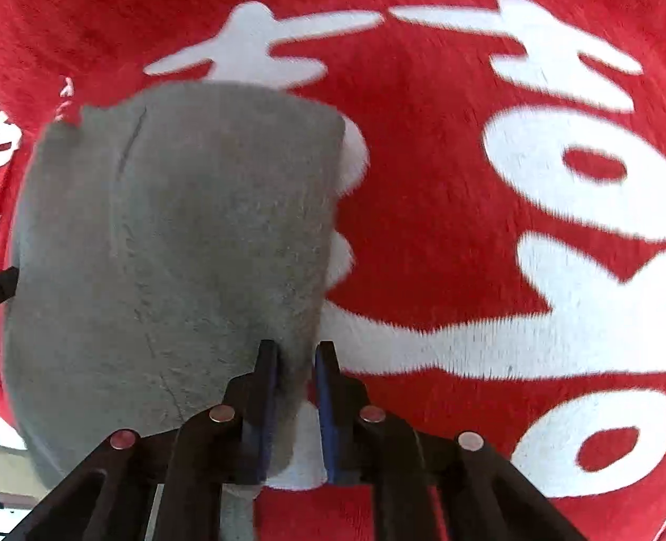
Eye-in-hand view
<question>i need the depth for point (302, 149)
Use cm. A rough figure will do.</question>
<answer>roughly 12 cm</answer>
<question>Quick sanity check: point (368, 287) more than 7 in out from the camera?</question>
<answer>no</answer>
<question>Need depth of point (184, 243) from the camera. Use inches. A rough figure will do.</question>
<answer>roughly 5 in</answer>
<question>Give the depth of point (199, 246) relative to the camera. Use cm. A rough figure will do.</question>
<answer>roughly 12 cm</answer>
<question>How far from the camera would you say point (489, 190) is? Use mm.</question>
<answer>roughly 128 mm</answer>
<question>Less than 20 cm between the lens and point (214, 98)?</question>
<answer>yes</answer>
